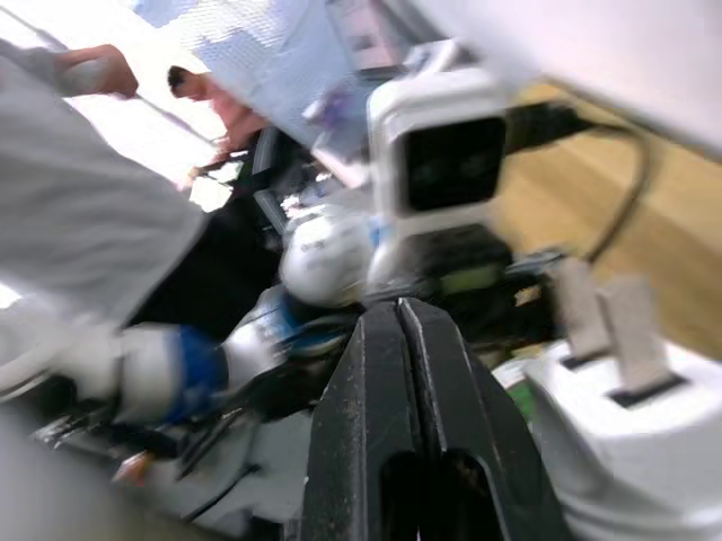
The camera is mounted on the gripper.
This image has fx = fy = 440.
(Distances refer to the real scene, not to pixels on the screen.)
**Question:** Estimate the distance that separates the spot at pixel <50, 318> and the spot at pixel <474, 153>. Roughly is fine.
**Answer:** Best guess: 25 cm.

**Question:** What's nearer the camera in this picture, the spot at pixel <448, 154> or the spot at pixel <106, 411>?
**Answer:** The spot at pixel <448, 154> is nearer.

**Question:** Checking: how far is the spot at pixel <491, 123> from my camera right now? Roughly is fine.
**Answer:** Its depth is about 15 cm.

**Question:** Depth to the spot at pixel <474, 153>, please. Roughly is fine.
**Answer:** The camera is 15 cm from the spot at pixel <474, 153>.

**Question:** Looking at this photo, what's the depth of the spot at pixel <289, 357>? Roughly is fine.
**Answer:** Maybe 29 cm.

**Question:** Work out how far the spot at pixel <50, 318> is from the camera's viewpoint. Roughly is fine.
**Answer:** The camera is 25 cm from the spot at pixel <50, 318>.

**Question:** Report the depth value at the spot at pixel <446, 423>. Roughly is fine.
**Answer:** Depth: 6 cm.

